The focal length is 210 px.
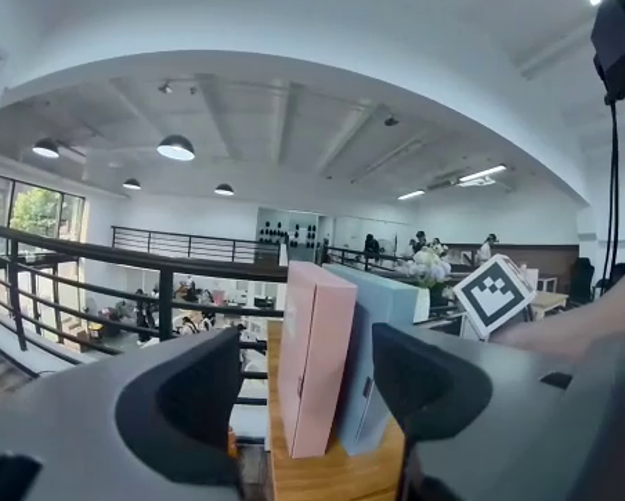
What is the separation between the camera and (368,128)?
3751 millimetres

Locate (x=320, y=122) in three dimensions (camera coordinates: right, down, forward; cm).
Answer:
(17.7, -267.9, 390.0)

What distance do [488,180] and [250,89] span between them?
527.9 centimetres

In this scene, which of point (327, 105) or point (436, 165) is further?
point (436, 165)

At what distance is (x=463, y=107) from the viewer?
1.145 m

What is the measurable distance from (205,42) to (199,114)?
349.8cm

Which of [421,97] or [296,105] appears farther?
[296,105]

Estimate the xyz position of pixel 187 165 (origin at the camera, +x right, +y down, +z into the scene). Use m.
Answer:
(-4.008, -2.657, 5.694)

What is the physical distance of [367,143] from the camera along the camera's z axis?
4358 mm

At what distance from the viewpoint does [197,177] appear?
230.05 inches

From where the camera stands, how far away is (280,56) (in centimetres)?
85.4

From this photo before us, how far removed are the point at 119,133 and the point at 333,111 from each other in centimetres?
507.8

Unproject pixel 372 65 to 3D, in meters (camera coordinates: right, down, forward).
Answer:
(0.384, -1.118, 0.972)

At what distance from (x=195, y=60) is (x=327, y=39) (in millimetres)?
807

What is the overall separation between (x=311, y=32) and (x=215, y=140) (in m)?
4.610

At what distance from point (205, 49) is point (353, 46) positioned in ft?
2.932

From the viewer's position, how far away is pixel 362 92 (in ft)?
3.636

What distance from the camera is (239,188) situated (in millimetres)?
6329

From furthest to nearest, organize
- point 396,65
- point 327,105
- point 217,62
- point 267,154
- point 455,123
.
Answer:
point 267,154 → point 327,105 → point 455,123 → point 396,65 → point 217,62

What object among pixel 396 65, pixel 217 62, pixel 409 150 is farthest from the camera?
pixel 409 150

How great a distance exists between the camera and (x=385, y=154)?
477.3 centimetres

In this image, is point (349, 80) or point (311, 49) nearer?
point (311, 49)

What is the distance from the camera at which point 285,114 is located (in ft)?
11.918
